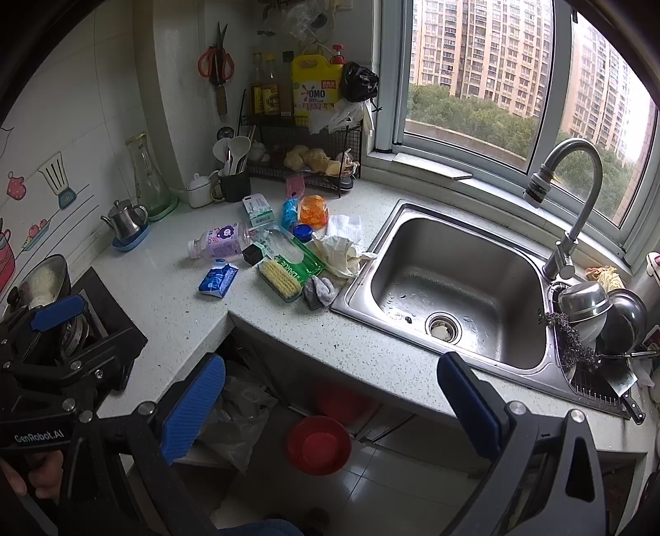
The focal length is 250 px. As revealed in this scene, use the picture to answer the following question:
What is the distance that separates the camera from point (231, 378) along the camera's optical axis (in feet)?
2.402

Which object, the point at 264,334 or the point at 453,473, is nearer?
the point at 264,334

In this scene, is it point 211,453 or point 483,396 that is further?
point 211,453

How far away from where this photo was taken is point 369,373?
0.340m

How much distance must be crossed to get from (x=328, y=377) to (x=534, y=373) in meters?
0.368

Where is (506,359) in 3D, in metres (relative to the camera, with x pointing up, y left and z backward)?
(-0.200, -0.440, -0.501)

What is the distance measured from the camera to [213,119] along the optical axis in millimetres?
591

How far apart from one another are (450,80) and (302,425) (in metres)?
1.221

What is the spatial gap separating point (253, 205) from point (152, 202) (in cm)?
34.2

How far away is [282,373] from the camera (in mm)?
616

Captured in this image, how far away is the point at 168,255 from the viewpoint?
511 mm

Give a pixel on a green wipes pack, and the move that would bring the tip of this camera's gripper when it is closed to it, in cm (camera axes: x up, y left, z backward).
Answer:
(295,254), offset (9.0, 7.6, -37.6)

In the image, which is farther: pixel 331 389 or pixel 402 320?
pixel 402 320

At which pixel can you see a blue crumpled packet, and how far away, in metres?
(218, 281), 0.429 metres

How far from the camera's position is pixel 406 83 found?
21.12 inches

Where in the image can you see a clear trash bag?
[237,417]

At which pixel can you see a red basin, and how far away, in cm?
(317, 445), 87.0 cm

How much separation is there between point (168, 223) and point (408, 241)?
685 mm

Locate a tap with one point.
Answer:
(597, 180)

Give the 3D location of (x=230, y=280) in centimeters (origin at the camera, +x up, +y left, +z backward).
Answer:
(0.1, 19.3, -44.7)

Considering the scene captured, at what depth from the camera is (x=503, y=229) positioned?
23.28 inches

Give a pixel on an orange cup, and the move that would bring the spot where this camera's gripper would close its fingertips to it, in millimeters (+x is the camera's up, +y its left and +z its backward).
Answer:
[313, 211], offset (185, 43, -398)

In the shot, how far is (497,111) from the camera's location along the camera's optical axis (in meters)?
0.494
